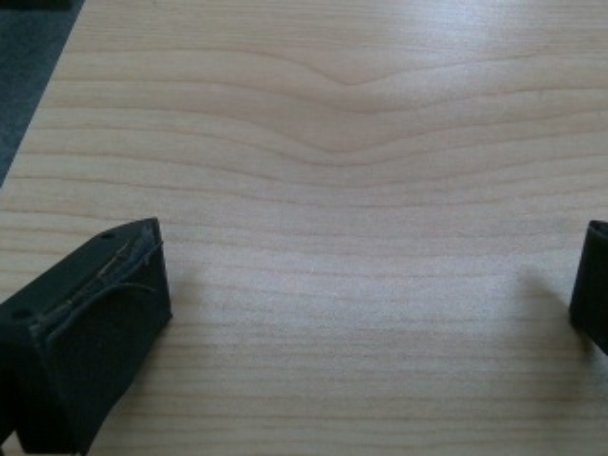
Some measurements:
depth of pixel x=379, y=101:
119 millimeters
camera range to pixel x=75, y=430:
63 millimeters
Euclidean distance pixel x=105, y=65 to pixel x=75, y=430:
110 millimeters
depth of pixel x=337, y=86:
123 millimeters
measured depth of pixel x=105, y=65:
132 millimeters
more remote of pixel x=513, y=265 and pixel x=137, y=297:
pixel x=513, y=265
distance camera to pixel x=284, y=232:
104 millimeters
